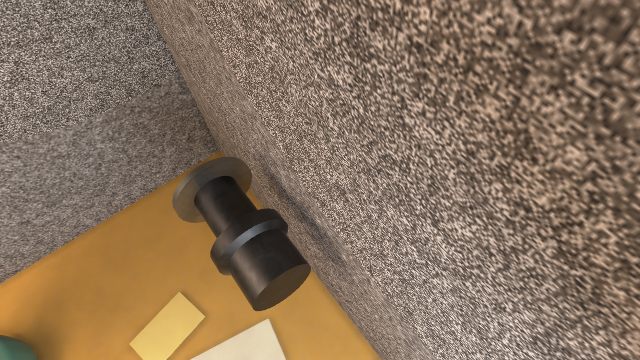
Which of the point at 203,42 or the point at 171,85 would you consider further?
the point at 171,85

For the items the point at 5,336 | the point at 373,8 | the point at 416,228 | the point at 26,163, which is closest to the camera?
the point at 373,8

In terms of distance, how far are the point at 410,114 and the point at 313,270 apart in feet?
6.702

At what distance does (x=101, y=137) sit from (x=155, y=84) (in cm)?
45.4

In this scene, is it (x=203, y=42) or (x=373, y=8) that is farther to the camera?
(x=203, y=42)

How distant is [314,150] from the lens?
1.049 meters

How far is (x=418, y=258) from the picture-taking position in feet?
2.839

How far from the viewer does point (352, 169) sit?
893 mm

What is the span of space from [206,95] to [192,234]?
1.084m

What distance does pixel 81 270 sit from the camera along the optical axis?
264.6 cm

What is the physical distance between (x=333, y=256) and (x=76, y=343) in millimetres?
1827

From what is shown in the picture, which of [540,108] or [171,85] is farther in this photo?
[171,85]

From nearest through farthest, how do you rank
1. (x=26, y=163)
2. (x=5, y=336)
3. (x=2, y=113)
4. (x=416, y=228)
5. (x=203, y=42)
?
(x=416, y=228), (x=203, y=42), (x=2, y=113), (x=26, y=163), (x=5, y=336)

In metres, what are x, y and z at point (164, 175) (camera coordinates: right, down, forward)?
(-1.138, -0.033, 2.896)

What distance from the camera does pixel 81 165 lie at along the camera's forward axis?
7.887ft

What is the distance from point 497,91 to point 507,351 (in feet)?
1.867

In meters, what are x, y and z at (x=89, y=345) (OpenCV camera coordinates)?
(-1.392, 1.000, 2.390)

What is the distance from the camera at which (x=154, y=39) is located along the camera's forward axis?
2147 mm

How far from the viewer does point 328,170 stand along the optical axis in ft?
3.432

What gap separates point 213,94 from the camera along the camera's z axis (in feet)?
6.135

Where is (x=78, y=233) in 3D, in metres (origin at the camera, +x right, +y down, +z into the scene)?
(-1.687, 0.374, 2.765)

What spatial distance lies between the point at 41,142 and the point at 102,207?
708 millimetres

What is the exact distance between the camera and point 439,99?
49.5cm
